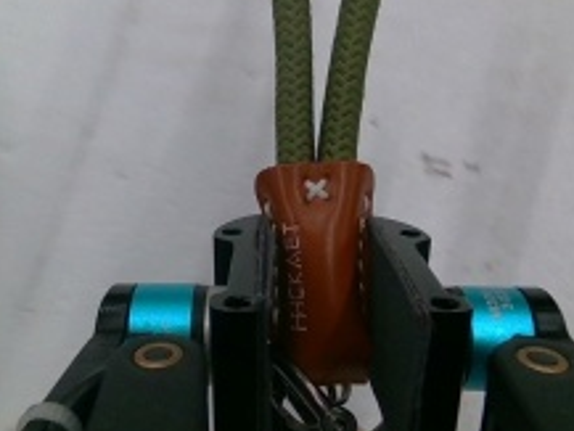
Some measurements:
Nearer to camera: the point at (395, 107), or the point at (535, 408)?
the point at (535, 408)
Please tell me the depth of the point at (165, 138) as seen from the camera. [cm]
~16.4 cm
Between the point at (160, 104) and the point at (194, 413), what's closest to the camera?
the point at (194, 413)
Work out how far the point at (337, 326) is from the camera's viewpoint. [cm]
~8.9 cm
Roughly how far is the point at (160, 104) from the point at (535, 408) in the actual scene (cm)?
~13.4 cm
